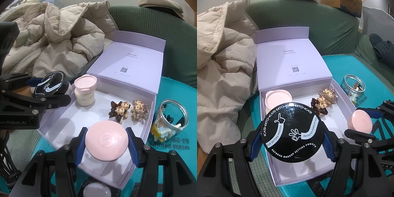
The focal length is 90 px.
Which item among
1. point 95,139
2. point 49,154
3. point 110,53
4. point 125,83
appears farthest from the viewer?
point 110,53

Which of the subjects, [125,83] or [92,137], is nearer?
[92,137]

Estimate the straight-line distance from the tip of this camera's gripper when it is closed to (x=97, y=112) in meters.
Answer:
0.124

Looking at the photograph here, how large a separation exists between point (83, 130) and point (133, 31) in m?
0.421

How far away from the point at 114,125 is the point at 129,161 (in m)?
0.116

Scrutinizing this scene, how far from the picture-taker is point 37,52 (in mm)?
265

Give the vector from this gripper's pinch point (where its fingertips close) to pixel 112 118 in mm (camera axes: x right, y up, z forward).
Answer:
(25, -5, 103)

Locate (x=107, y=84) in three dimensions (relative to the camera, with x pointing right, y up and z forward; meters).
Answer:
(0.026, 0.042, 0.276)

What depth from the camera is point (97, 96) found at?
11.42 inches

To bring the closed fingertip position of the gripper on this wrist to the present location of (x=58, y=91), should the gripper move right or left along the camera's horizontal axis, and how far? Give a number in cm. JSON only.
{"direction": "left", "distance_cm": 6.8}

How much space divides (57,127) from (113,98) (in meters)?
0.182

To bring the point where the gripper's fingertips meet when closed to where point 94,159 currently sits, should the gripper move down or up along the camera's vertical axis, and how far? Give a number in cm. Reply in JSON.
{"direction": "down", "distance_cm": 8.1}

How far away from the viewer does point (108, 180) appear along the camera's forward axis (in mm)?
129

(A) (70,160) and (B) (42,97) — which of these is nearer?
(A) (70,160)

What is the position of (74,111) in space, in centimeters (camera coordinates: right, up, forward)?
(-6.9, -3.6, 25.8)

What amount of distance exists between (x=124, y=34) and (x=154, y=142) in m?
0.406

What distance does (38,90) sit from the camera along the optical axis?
135mm

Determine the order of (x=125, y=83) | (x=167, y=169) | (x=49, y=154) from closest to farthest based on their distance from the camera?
(x=167, y=169) < (x=49, y=154) < (x=125, y=83)

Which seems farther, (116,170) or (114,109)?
(114,109)

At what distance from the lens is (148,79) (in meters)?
0.226

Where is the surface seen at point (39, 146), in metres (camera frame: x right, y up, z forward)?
(-0.164, -0.126, 0.191)

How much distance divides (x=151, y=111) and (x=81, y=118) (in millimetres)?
175

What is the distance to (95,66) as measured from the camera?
0.297 m

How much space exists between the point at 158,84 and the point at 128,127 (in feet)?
0.581

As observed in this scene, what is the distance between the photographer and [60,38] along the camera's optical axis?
247 millimetres

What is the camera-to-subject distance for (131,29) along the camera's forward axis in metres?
0.303

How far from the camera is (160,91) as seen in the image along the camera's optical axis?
0.280 metres
